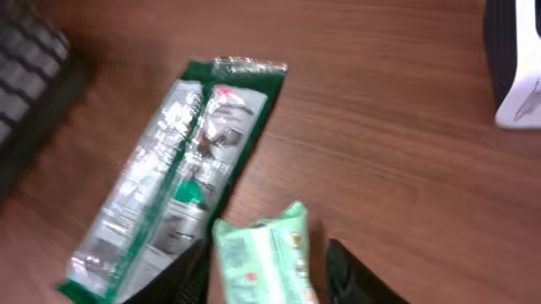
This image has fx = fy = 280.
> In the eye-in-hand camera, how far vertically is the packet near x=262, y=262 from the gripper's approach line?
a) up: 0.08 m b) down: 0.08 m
b
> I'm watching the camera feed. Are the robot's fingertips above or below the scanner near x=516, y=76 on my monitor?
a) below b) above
a
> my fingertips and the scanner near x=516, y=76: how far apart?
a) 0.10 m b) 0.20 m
b
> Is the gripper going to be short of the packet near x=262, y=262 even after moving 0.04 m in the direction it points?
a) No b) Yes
b
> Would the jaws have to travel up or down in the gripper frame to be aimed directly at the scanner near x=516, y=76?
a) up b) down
a
